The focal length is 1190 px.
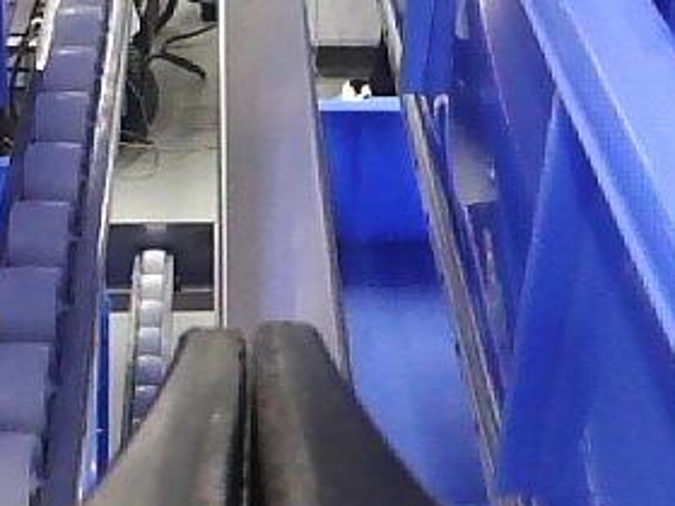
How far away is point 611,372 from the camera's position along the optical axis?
26.4cm

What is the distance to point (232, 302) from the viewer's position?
36.6cm

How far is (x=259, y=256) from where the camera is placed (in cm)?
38.5

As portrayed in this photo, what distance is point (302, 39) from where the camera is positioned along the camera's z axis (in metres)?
0.498

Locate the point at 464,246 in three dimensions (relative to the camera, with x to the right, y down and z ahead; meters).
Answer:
(0.047, -0.003, 0.451)

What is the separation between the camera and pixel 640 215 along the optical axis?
0.608 feet

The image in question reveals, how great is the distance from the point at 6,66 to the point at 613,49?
1.014 feet

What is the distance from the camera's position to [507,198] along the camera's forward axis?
1.212 feet

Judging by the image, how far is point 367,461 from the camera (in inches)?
3.64

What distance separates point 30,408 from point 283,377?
28.5 centimetres

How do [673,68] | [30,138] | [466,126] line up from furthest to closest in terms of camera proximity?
[30,138]
[466,126]
[673,68]

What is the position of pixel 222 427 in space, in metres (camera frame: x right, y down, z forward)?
(-0.009, 0.014, 0.096)

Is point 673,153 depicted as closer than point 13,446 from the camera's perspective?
Yes

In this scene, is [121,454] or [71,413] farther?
[71,413]

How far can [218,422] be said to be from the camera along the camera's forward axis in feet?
0.318

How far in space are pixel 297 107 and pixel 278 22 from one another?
0.064 m

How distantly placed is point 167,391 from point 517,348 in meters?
0.211

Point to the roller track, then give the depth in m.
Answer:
[42,230], 0.433 m
